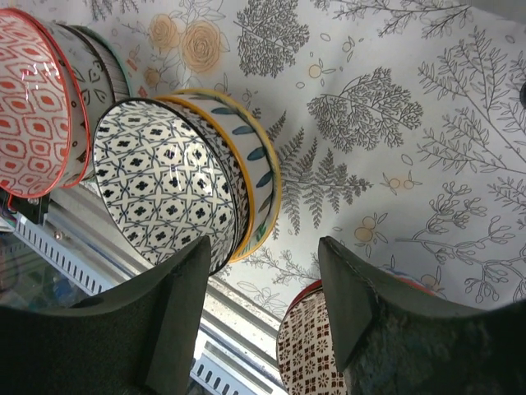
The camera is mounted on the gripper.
Question: How far apart are the jaw tips and the red-and-white ceramic bowl at (35, 114)? Roughly is fine.
Answer: It's 234 mm.

Question: The blue-and-white patterned bowl at (163, 184): left or right of the hand?
Answer: I'm going with left.

Question: How much does the wrist need to advance for the fingertips to be even with the blue-and-white patterned bowl at (163, 184)? Roughly is fine.
Answer: Roughly 84 mm.

